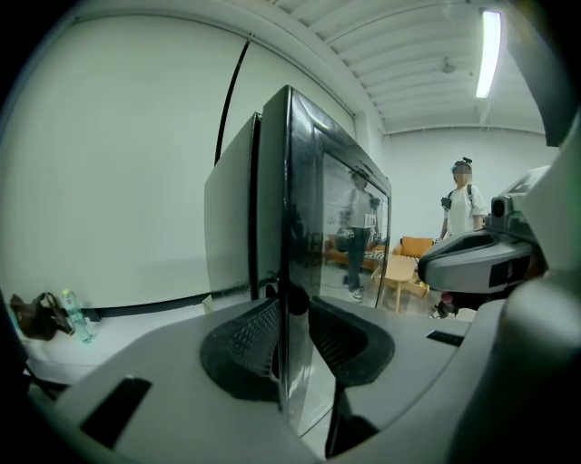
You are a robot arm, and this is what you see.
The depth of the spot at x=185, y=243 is 22.4 inches.
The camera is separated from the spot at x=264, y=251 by 4.1 inches.
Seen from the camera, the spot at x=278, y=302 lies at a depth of 3.6 inches.
